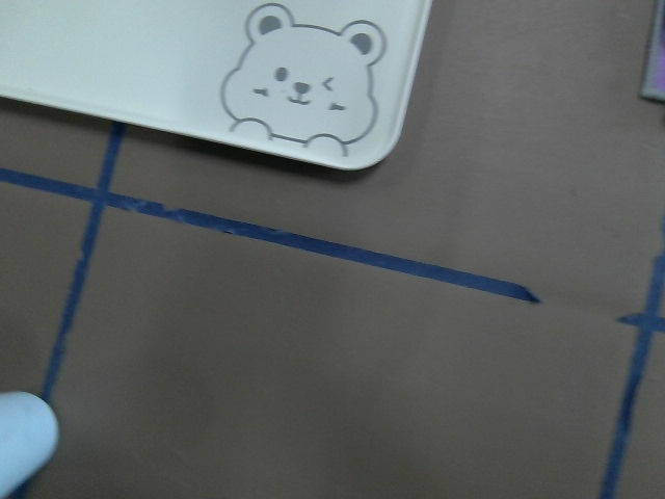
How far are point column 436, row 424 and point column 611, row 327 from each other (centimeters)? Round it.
They're about 14 cm apart.

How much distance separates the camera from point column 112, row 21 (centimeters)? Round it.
That's 36 cm.

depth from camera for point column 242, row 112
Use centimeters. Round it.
It's 35 cm away.

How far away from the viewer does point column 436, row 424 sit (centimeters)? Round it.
Approximately 33 cm.

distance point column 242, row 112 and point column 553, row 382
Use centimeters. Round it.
About 29 cm, straight-line.

